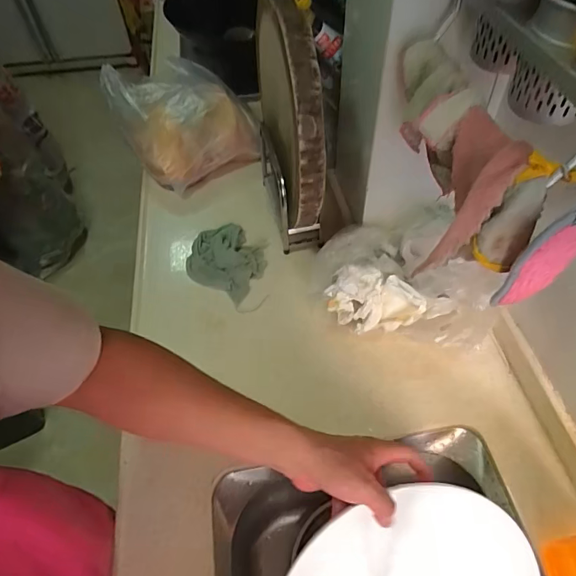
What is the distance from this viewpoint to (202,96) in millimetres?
981

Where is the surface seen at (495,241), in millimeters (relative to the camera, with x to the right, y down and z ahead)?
(192, -43, 389)

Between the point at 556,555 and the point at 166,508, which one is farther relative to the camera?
the point at 166,508

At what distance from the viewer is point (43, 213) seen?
5.666 feet

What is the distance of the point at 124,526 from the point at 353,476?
34.5cm

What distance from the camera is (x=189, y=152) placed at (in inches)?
36.30

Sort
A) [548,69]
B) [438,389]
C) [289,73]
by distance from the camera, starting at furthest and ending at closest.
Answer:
[438,389] > [289,73] > [548,69]

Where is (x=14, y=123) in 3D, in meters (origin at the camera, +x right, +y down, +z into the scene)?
(-1.042, -0.628, 1.664)

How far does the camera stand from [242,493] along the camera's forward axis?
601 mm

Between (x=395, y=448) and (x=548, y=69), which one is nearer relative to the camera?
(x=548, y=69)

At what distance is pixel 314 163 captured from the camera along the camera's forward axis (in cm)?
58.9

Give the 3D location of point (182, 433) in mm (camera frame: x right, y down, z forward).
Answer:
(-102, 141, 428)

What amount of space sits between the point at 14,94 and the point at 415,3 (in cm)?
179.5

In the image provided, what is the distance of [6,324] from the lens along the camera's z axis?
32.1 cm

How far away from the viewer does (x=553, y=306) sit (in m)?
0.596

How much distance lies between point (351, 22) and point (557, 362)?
71.1 cm

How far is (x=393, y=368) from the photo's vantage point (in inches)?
27.54

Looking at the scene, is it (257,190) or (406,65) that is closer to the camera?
(406,65)

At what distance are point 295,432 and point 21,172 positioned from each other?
67.26 inches

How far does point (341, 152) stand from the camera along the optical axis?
3.474 feet

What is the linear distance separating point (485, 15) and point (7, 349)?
520 mm

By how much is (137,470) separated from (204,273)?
0.345 metres

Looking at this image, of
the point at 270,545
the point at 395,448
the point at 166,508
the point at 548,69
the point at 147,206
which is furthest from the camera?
the point at 147,206
